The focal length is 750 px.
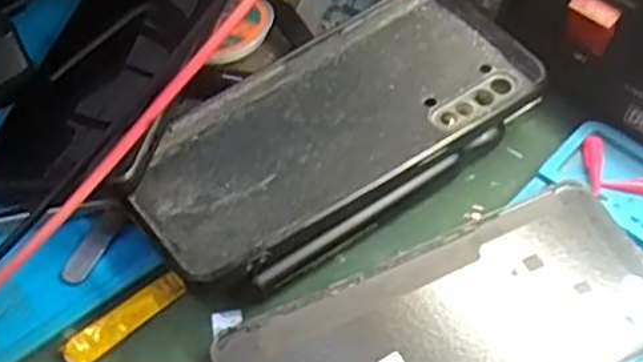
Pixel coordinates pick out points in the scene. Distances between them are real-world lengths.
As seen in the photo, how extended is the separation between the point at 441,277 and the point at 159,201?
0.105 meters

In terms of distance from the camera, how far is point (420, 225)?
28.9cm

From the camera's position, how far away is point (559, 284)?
26.5 centimetres

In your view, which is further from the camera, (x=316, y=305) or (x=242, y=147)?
(x=242, y=147)

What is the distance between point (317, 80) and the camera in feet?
0.993

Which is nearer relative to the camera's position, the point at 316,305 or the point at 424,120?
the point at 316,305

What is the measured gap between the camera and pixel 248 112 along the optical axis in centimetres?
29.8

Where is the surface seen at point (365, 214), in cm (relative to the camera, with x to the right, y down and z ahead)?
(1.6, 1.2, 27.1)

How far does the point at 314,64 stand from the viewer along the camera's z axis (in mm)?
306

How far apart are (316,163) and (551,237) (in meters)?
0.092

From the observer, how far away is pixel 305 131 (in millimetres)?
288

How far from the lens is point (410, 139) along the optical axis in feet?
0.926

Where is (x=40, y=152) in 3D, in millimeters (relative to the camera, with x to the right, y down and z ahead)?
(-114, -12, 309)

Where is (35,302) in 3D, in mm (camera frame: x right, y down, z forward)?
(-100, 43, 264)

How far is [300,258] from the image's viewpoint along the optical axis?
261 mm

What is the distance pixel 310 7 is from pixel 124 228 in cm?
13.8

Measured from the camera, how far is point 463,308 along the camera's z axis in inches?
10.17

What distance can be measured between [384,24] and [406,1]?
1.5 cm

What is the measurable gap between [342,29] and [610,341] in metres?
0.161

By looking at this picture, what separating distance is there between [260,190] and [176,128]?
46 mm
